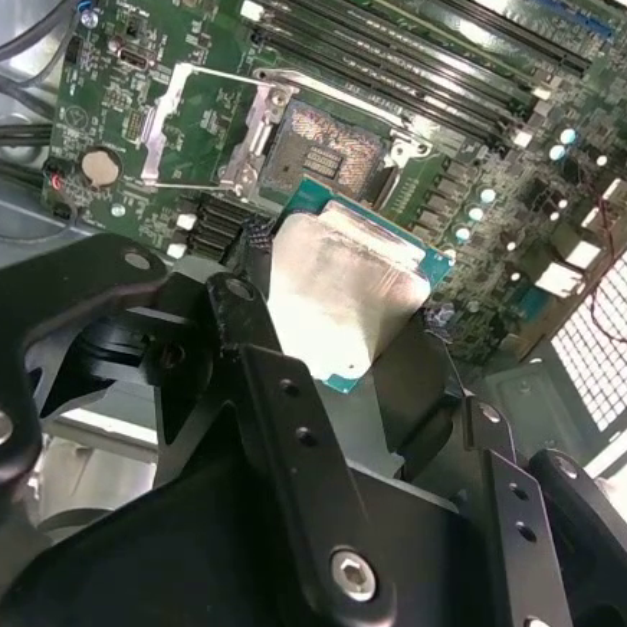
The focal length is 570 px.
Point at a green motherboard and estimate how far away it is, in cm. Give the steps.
Position in the image: (469, 112)
Opposite edges: (88, 17), (598, 201)
Size in pixels = √((598 - 88)² + (201 - 17)²) = 542 px
Physical size ≈ 28.4 cm
Distance from the camera = focal length × physical size / size in pixels = 570 × 28.4 / 542 = 29.9 cm
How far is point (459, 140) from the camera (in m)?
0.307
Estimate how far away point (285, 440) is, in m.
0.075
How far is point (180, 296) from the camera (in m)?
0.111
